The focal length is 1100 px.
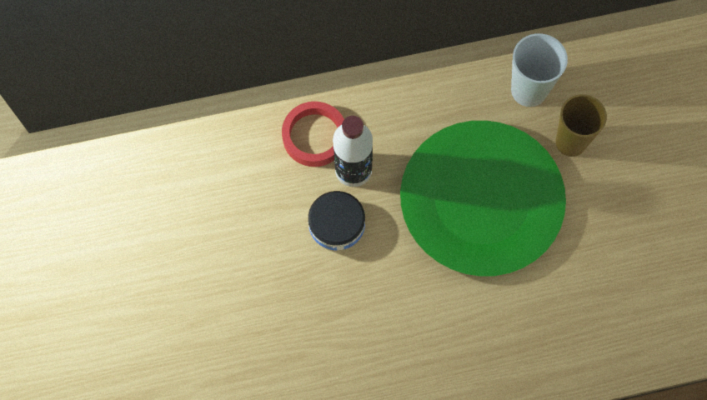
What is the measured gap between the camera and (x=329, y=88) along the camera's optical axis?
2.481m

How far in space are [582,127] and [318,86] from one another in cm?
91.7

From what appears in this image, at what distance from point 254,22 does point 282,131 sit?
1.934 feet

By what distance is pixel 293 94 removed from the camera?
2.477 meters

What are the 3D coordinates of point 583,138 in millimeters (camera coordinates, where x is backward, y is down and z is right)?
(-1600, -89, 333)

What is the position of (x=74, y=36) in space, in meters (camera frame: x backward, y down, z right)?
(-2.106, -0.313, -0.533)

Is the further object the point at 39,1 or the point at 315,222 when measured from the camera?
the point at 39,1

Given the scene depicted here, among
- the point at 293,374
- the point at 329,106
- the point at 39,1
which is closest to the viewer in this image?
the point at 293,374

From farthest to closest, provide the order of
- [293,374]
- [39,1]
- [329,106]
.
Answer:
[39,1] > [329,106] > [293,374]

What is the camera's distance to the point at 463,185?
167.5 cm

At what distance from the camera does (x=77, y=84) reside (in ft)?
7.507

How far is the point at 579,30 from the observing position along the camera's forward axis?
2.523m

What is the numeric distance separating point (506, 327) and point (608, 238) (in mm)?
207

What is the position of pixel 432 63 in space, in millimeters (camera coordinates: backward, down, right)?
(-2499, -309, 179)

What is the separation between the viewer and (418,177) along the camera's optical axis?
1671mm

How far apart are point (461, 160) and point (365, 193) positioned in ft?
0.512

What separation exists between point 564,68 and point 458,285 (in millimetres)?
354

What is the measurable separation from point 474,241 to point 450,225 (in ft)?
0.142

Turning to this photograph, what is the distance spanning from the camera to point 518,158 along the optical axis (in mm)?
1684

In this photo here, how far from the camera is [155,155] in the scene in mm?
1700

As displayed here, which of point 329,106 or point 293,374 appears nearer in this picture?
point 293,374

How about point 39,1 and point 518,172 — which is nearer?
point 518,172

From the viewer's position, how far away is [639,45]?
1.754 metres
